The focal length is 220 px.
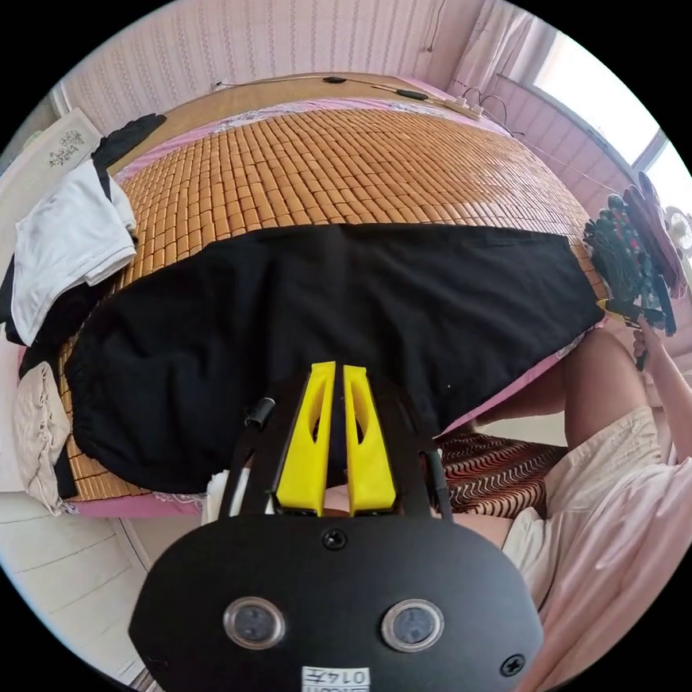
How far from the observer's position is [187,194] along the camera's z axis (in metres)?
0.315

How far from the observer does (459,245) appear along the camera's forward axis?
0.980ft

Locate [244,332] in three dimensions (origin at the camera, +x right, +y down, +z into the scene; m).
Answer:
(-0.104, -0.015, 0.218)

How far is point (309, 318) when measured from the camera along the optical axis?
23.5 centimetres

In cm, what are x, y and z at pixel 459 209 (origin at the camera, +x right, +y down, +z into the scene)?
(20.5, -25.2, 33.9)

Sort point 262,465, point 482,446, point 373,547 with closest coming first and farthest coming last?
point 373,547
point 262,465
point 482,446

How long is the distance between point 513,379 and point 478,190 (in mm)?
414

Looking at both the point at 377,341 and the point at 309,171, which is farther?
the point at 309,171

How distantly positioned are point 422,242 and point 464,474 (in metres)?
0.398

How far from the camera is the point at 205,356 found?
205 millimetres

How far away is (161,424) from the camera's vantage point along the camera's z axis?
0.564 feet

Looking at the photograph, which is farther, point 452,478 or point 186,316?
point 452,478

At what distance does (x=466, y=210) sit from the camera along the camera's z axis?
34.0 cm

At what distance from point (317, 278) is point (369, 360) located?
0.359ft

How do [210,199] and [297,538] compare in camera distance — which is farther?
[210,199]

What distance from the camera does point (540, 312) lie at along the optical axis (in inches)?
11.03

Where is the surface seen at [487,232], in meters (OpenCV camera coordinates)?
(0.243, -0.200, 0.316)

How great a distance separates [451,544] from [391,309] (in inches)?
9.36

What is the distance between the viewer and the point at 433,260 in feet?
0.933

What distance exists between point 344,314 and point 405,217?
0.678 ft

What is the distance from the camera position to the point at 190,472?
16.7 centimetres

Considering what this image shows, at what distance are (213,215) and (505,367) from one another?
0.492 metres

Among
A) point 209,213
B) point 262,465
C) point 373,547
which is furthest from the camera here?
point 209,213
